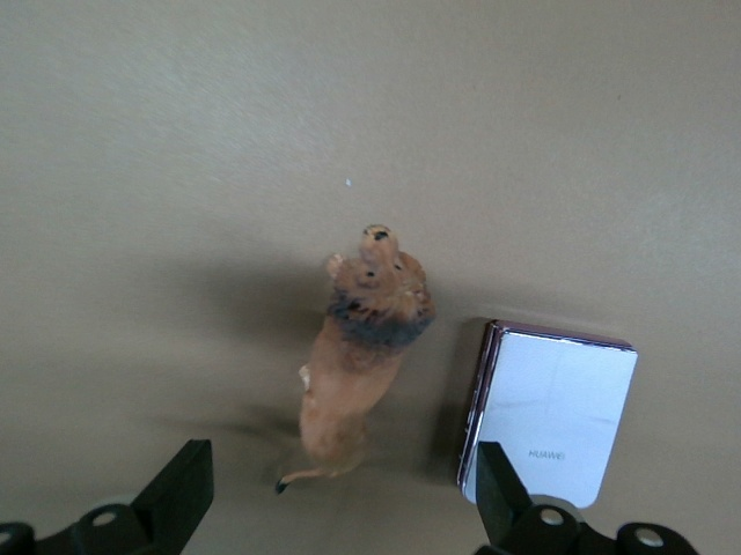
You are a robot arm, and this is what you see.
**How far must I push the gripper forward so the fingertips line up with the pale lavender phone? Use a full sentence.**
The approach-axis offset between the TCP and the pale lavender phone is 45 mm.

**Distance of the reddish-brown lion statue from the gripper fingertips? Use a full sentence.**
From the fingertips, the distance to the reddish-brown lion statue comes to 35 mm.

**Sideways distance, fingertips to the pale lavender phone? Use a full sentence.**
Taken left-right from the claw, the pale lavender phone is located 94 mm right.

